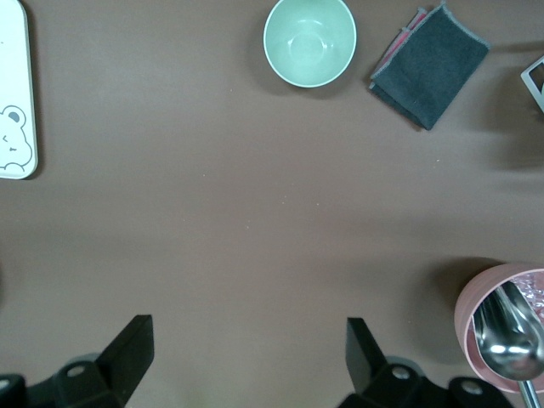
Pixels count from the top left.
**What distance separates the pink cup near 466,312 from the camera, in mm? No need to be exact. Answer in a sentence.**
The pink cup near 466,312 sits 465 mm from the camera.

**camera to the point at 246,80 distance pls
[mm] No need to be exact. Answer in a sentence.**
The distance between the lens and the point at 246,80 is 480 mm.

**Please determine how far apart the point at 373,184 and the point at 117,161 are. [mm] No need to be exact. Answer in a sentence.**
distance from the point at 373,184 to the point at 117,161 is roughly 398 mm

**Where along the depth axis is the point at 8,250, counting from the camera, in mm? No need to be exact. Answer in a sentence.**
The depth of the point at 8,250 is 546 mm.

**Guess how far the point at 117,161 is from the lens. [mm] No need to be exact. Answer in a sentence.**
The camera sees the point at 117,161 at a depth of 510 mm.

